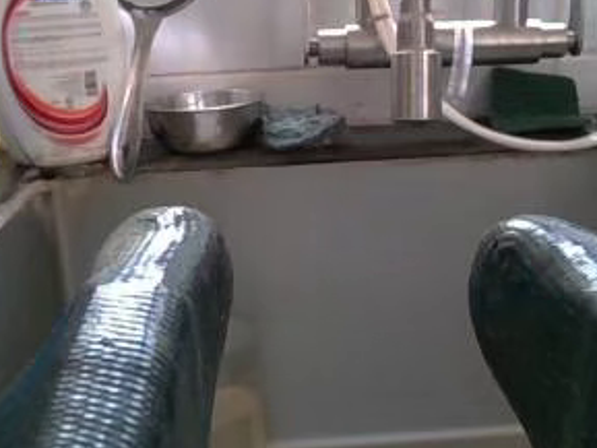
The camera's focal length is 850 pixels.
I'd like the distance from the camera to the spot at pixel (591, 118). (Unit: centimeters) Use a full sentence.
The distance from the camera to the spot at pixel (591, 118) is 56.4 cm.
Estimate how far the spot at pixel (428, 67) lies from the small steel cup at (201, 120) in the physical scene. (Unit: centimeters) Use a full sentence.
The distance from the small steel cup at (201, 120) to the spot at pixel (428, 67) is 20.8 cm.
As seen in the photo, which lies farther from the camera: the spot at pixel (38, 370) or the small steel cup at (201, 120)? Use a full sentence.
Of the spot at pixel (38, 370) and the small steel cup at (201, 120), the one sitting further away is the small steel cup at (201, 120).
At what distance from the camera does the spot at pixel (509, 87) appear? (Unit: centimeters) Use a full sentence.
By my estimate, the spot at pixel (509, 87) is 59.7 cm from the camera.
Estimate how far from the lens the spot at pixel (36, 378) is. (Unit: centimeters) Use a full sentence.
From the lens, the spot at pixel (36, 378) is about 6.5 cm away.
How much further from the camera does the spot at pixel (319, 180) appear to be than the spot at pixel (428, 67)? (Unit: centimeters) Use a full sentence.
Along the optical axis, the spot at pixel (319, 180) lies beyond the spot at pixel (428, 67) by 17.5 cm.
